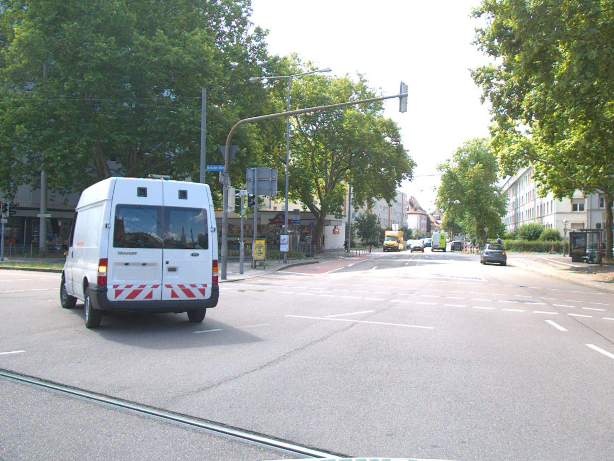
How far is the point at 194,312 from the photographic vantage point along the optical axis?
1052 centimetres

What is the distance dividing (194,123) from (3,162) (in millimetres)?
15118

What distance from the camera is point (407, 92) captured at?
62.3ft

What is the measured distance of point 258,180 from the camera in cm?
2899

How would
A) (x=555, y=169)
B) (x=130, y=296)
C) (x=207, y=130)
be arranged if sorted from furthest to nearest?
1. (x=555, y=169)
2. (x=207, y=130)
3. (x=130, y=296)

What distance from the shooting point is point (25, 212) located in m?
50.8

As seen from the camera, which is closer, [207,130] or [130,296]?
[130,296]

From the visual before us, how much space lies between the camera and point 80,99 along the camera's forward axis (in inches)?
1459

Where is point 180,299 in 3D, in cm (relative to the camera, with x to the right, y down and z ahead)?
(-194, 101, 965)

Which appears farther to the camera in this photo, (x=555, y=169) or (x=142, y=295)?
(x=555, y=169)

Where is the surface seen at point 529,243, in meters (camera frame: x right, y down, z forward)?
(26.79, 1.44, 73.76)

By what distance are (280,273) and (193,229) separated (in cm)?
1621

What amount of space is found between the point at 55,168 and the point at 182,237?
28.0 m

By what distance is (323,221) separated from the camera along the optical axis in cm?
6640

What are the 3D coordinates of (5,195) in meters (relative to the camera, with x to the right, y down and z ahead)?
(-24.25, -2.70, 51.42)

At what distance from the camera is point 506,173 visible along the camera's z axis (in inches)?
1708

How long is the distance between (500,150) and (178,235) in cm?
3177

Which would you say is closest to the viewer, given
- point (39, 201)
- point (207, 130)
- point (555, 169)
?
point (207, 130)

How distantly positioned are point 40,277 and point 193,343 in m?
16.2

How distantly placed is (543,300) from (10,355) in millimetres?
12098

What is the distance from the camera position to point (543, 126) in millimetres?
34703

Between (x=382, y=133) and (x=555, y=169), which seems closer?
(x=555, y=169)

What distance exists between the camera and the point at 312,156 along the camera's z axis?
210 ft
